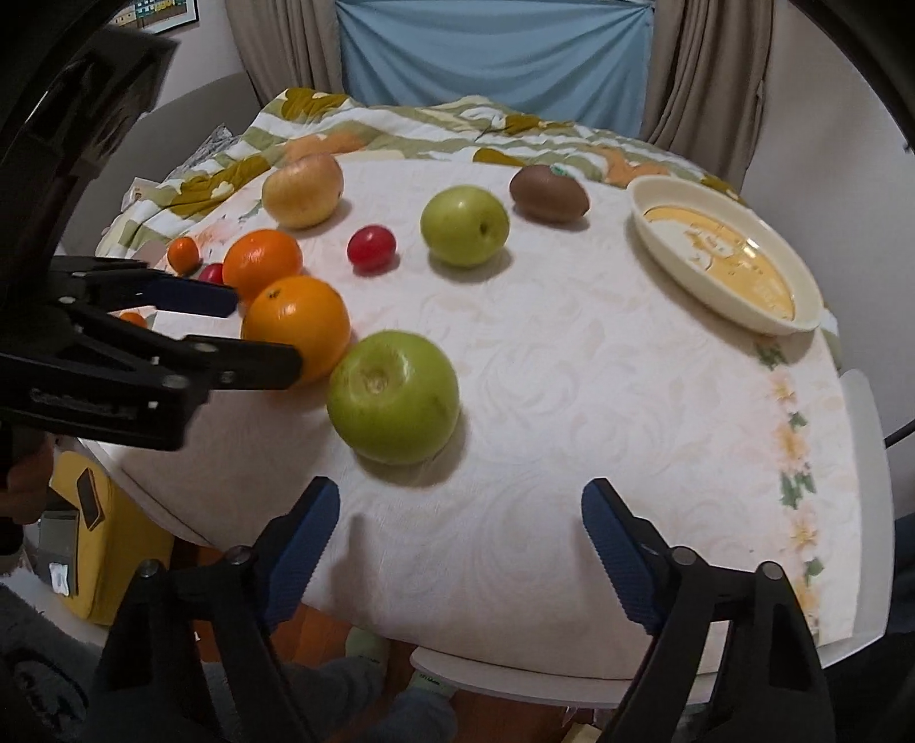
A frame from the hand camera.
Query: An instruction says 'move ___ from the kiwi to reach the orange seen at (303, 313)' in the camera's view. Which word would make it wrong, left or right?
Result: right
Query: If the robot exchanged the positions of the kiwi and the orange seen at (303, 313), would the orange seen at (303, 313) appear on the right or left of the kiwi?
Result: right
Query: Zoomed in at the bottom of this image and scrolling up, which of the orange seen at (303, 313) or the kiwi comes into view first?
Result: the orange
